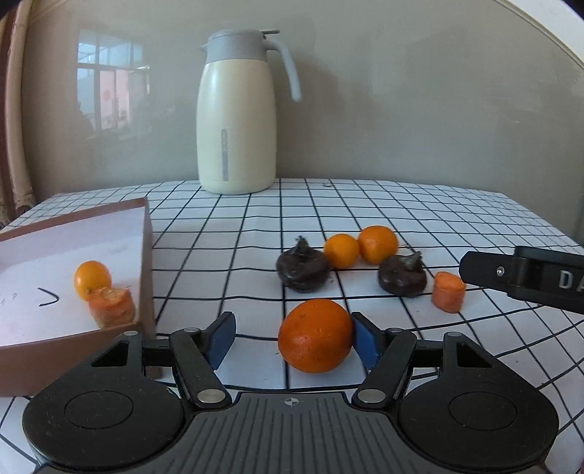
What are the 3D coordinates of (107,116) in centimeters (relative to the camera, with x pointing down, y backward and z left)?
(-28.9, -43.3, 39.7)

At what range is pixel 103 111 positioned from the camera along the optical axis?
425 millimetres

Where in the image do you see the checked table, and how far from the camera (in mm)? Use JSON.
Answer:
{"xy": [456, 219], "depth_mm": 366}

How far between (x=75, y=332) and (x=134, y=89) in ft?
1.64

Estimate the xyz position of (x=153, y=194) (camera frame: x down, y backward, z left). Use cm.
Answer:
(-10.0, -42.7, 24.3)

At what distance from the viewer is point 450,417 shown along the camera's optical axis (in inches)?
1.83

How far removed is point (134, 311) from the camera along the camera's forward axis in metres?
0.17

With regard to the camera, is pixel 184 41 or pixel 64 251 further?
pixel 184 41

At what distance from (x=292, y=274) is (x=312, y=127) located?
1.241 ft

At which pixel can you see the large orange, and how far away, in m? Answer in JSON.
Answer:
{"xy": [316, 335], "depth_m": 0.120}

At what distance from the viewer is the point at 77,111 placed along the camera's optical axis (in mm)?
412

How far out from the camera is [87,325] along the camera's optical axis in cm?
16.0

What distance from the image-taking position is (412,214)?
0.37m

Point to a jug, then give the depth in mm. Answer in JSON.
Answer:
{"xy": [237, 113], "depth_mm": 358}

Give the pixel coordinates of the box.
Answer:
(148, 270)

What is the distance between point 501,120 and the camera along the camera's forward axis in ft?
1.52

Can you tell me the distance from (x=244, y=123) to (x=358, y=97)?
244 mm

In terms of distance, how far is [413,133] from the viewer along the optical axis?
1.607ft

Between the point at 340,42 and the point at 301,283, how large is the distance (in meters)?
0.47

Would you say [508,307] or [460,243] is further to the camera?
[460,243]

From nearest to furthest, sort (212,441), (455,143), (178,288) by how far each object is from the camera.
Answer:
(212,441) < (178,288) < (455,143)
